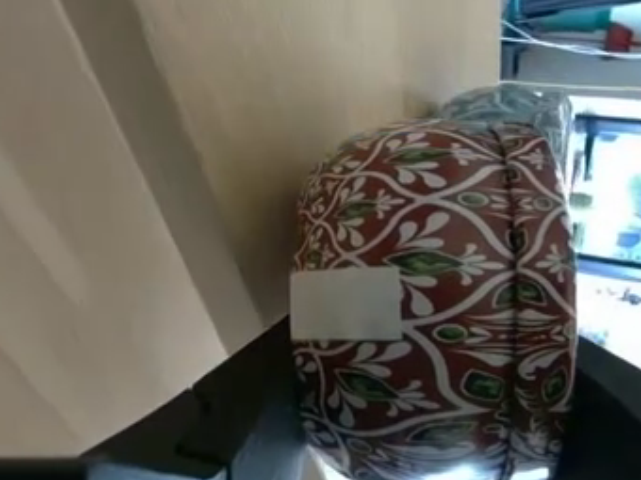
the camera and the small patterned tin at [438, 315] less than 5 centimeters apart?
no
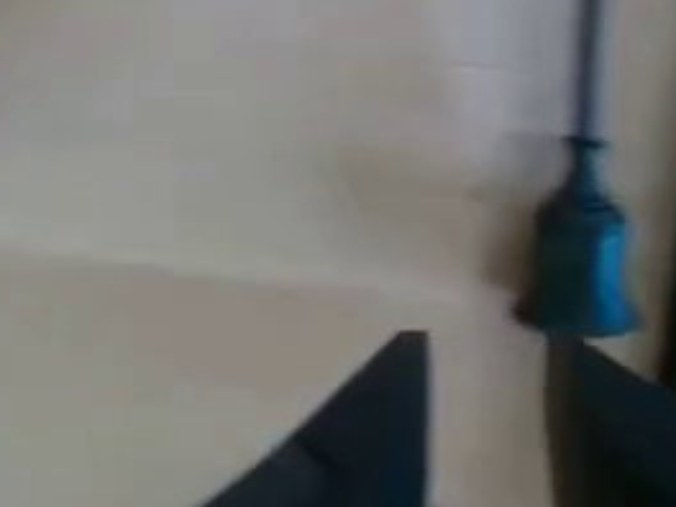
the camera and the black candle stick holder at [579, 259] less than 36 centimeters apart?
yes
